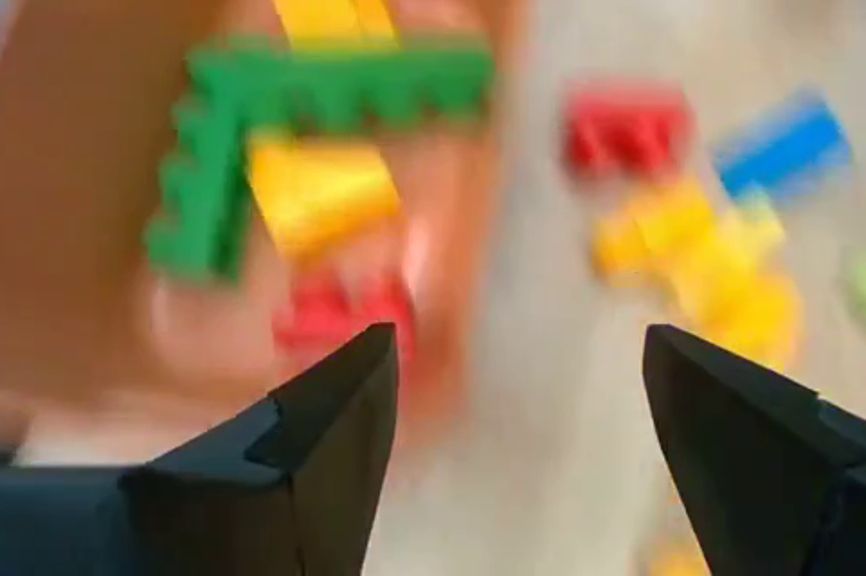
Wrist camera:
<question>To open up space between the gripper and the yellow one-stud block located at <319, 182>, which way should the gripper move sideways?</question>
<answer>right</answer>
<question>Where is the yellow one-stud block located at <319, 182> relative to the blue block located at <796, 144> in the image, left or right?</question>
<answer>left</answer>
